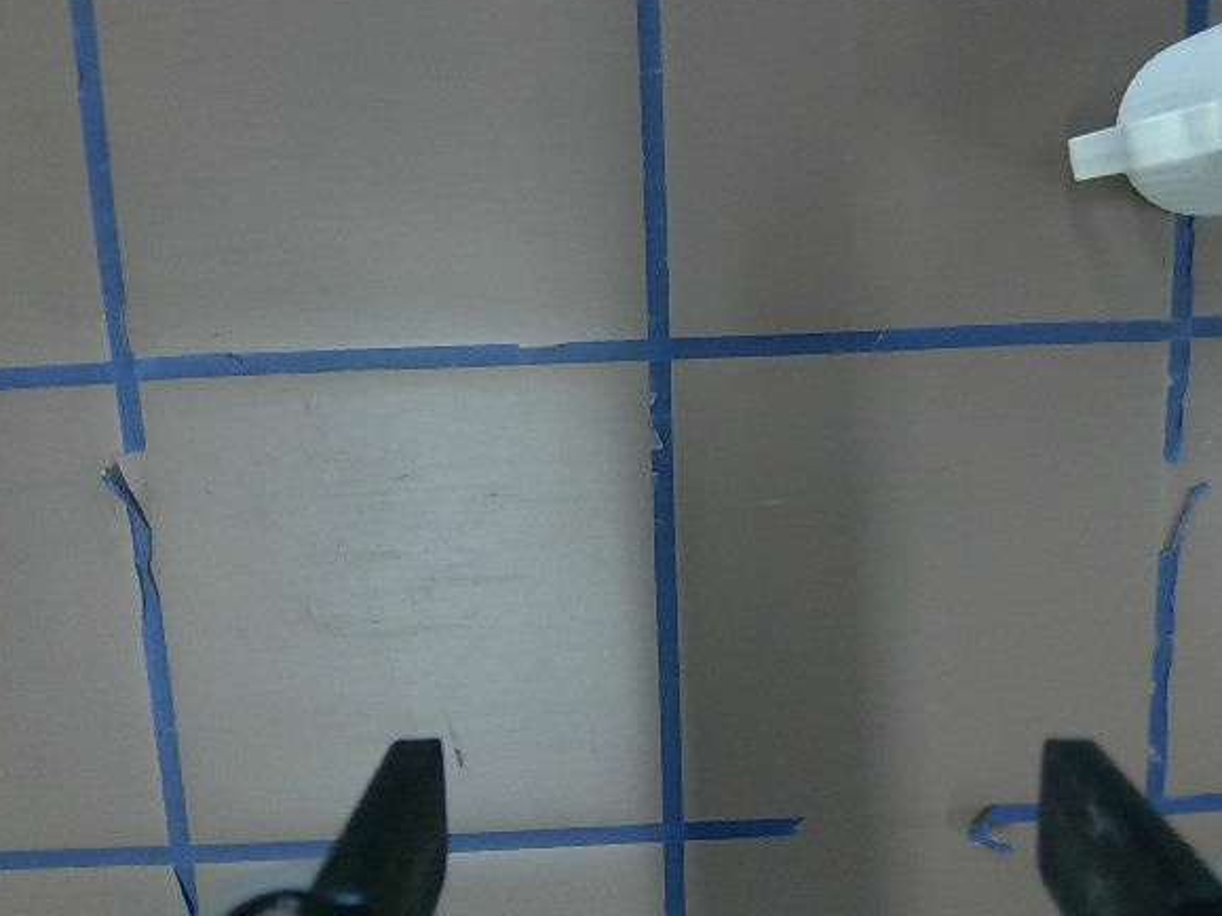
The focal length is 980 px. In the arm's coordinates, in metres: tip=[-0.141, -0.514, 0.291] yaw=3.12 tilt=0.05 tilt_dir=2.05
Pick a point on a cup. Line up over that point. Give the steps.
Cup: at (1218, 134)
Spot straight below the gripper: (672, 443)
Gap right in the image ≈ 0.193 m
Gap up in the image ≈ 0.125 m
Image right, in the arm's axes = (cos(yaw), sin(yaw)) = (cos(3.12), sin(3.12)) = (-1.000, 0.022)
Image up, in the arm's axes = (-sin(yaw), cos(yaw)) = (-0.022, -1.000)
Move = gap right × image right + gap up × image up = 0.193 × (-1.000, 0.022) + 0.125 × (-0.022, -1.000) = (-0.196, -0.121) m
Goal = tip + move = (-0.141, -0.514) + (-0.196, -0.121) = (-0.337, -0.635) m
Length of the move = √((-0.196)² + (-0.121)²) = 0.230 m
Already lined up (within 0.02 m)? 0.230 ≥ 0.02, so no
